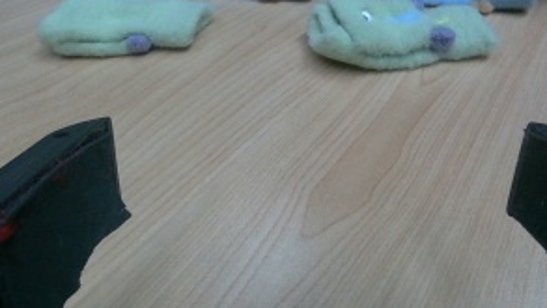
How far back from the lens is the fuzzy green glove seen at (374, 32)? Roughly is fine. Approximately 0.24 meters.
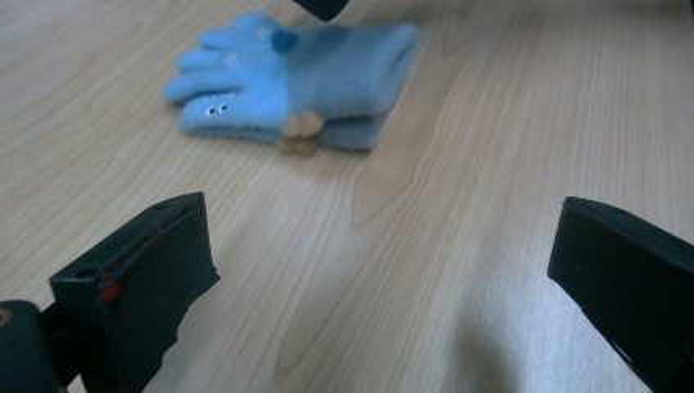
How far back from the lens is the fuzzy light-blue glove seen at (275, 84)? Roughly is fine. Approximately 0.17 meters.
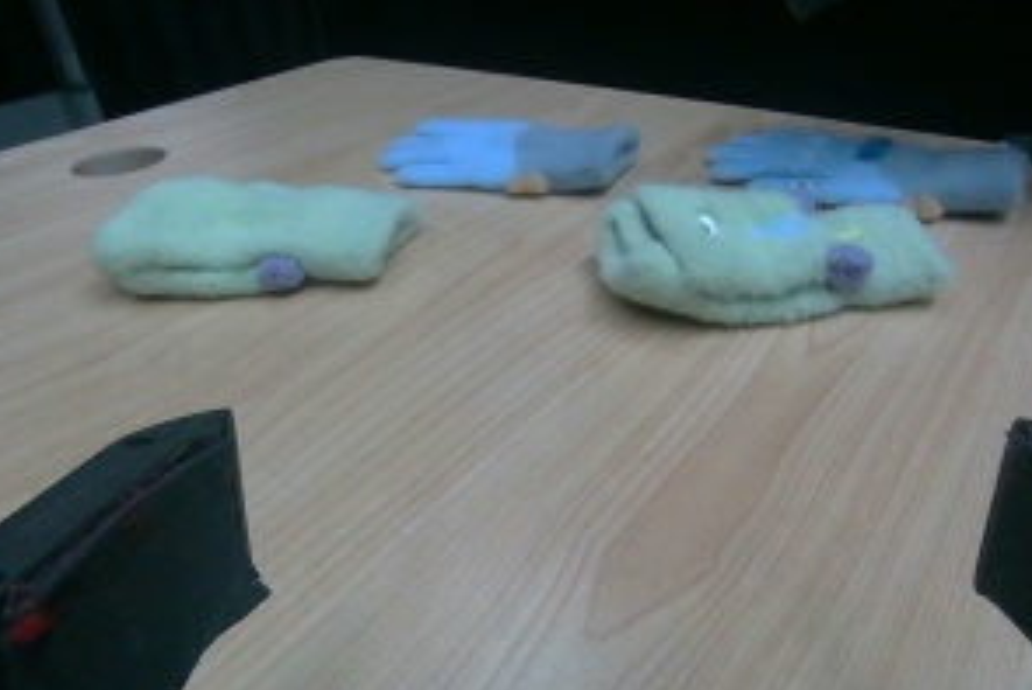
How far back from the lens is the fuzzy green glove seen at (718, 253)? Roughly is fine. Approximately 0.24 meters.
